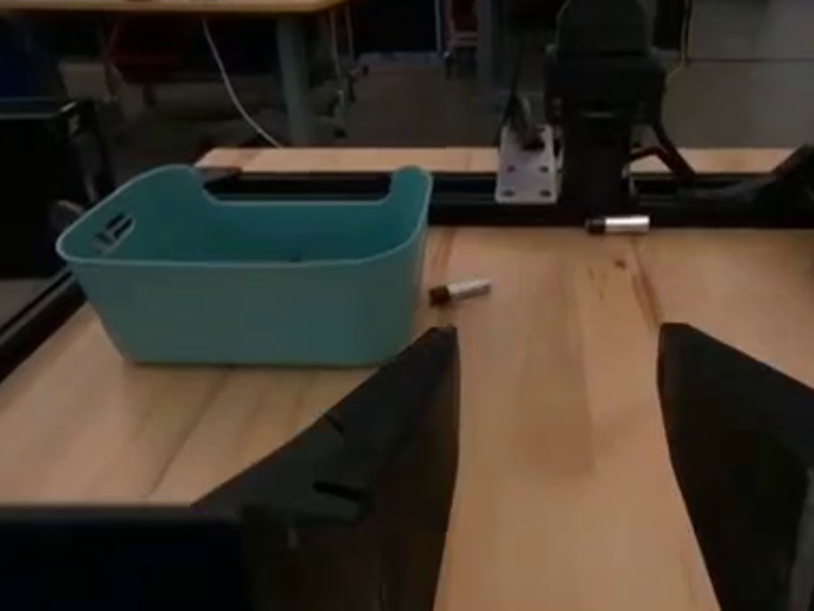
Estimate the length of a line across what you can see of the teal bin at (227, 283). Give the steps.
Physical span ~ 18.5 cm
Opposite edges: (71, 267), (421, 267)
Apparent span = 421 - 71 = 350 px
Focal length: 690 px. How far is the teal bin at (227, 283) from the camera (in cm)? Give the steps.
Depth = focal length * physical span / apparent span = 690 * 18.5 / 350 = 36.5 cm
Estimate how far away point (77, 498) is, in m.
0.320
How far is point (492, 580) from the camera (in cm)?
27.8
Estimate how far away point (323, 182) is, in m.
0.611
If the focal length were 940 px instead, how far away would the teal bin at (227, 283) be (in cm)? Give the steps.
Depth = focal length * physical span / apparent span = 940 * 18.5 / 350 = 49.7 cm
